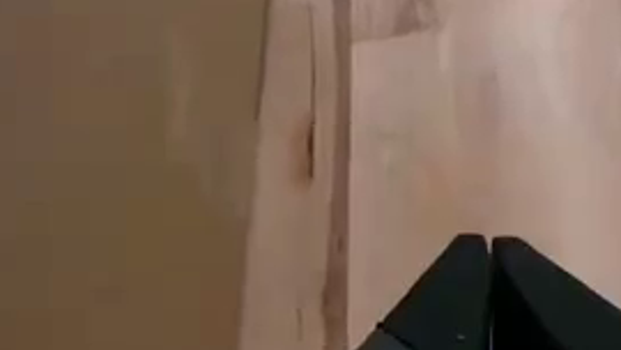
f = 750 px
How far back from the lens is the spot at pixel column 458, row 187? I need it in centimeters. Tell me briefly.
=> Depth: 29.1 centimeters.
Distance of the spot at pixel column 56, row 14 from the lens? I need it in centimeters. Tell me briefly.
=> 21.7 centimeters, roughly.
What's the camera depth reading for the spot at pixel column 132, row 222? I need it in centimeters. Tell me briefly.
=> Estimated at 24.3 centimeters.
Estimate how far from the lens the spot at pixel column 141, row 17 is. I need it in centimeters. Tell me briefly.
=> Maybe 25.7 centimeters.
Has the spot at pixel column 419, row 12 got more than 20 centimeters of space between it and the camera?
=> Yes
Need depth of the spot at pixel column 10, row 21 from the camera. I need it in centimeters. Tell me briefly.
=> 20.1 centimeters or so.
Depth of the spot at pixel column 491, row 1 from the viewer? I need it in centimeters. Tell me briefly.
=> Estimated at 32.1 centimeters.
